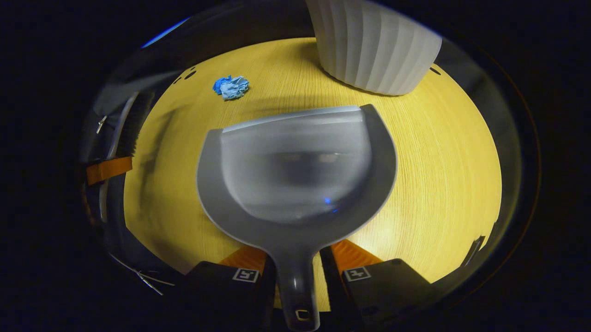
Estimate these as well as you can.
<question>Which of the grey dustpan seen at [296, 170] and the crumpled blue wad seen at [231, 87] is the camera farther from?</question>
<answer>the crumpled blue wad</answer>
<question>How far is the spot at [232, 246] from me, looking through this camera?</question>
<answer>14.2 centimetres</answer>
<question>Compare the spot at [406, 162] with the spot at [189, 123]: which one is closer to the camera?</question>
<answer>the spot at [406, 162]</answer>
<question>What is the distance between the crumpled blue wad seen at [231, 87] and the spot at [194, 120], measured point to point?</question>
<answer>10.1 centimetres</answer>
<question>whats closer to the camera the spot at [191, 190] or the spot at [359, 155]</question>
<answer>the spot at [359, 155]</answer>
